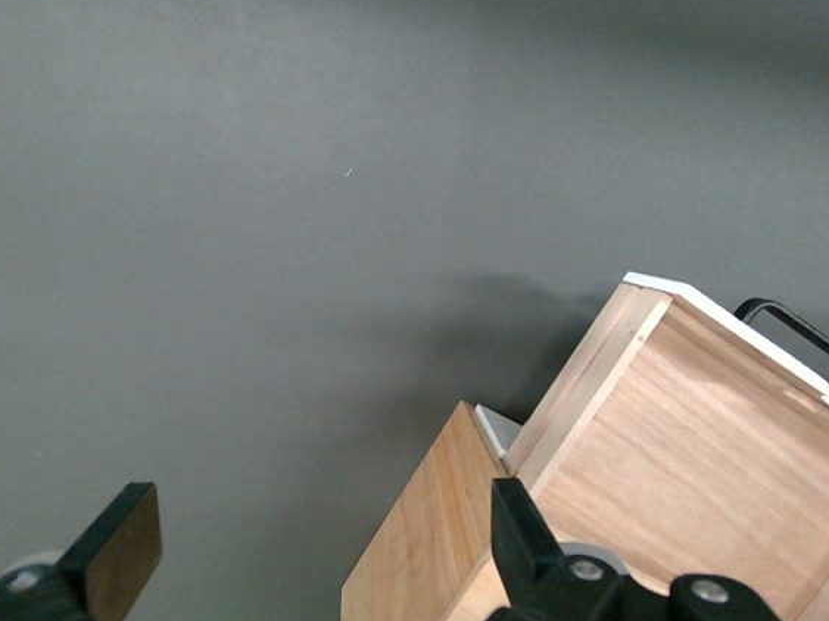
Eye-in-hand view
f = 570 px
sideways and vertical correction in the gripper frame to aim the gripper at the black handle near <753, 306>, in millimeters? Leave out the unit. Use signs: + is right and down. [301, -36]
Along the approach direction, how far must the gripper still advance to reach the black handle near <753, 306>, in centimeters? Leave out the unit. 26.3
